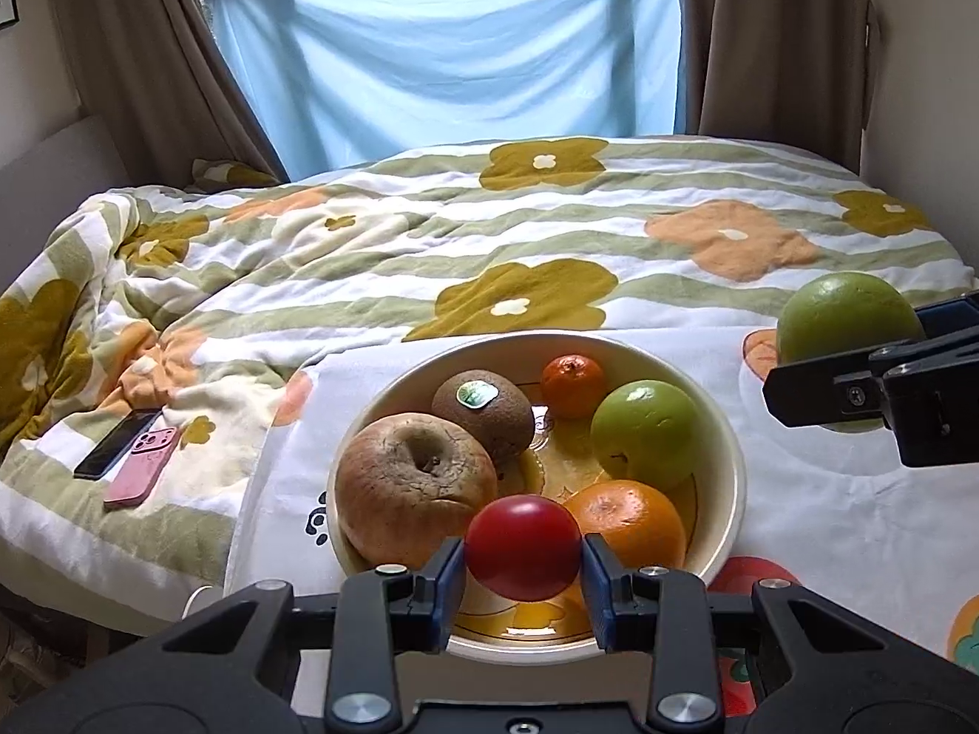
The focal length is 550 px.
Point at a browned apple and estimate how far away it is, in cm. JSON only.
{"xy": [412, 477], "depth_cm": 21.4}
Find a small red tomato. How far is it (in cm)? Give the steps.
Position in the image: (523, 544)
Opposite edges: (522, 494), (522, 601)
Apparent span = 601 - 494 = 107 px
Physical span: about 2.8 cm
Depth = focal length * physical span / apparent span = 550 * 2.8 / 107 = 14.4 cm
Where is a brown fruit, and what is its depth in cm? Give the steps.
Position in the image: (478, 401)
Opposite edges: (449, 379), (529, 445)
Apparent span = sqrt((529 - 449)^2 + (445 - 379)^2) = 104 px
Physical span: about 5.6 cm
Depth = focal length * physical span / apparent span = 550 * 5.6 / 104 = 29.6 cm
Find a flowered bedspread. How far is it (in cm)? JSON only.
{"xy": [185, 304], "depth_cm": 84.8}
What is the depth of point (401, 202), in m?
1.016
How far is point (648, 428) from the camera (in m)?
0.247
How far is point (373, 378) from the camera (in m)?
0.370
